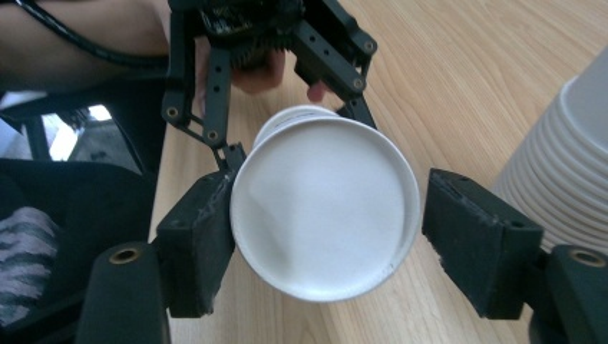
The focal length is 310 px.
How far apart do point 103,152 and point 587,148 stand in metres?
1.40

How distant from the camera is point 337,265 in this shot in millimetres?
86

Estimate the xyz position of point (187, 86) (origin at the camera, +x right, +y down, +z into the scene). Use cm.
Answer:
(-6.1, -4.5, 16.3)

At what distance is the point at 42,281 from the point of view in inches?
9.04

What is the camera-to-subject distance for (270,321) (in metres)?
0.18

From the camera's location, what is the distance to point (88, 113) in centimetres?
135.3

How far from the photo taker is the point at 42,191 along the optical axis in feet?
1.00

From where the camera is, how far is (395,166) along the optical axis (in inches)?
3.42

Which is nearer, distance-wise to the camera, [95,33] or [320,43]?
[320,43]

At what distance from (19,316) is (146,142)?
296mm

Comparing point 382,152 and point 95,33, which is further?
point 95,33

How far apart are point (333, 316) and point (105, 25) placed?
0.35 metres

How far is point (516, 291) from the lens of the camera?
0.07 meters

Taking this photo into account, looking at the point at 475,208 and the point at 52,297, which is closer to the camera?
the point at 475,208

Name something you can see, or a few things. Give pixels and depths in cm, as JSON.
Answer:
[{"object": "held cup", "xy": [565, 165], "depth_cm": 13.3}]

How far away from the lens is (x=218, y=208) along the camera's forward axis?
0.261 ft

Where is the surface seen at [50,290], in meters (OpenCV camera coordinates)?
(-0.182, 0.086, 0.223)

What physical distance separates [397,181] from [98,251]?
0.858ft
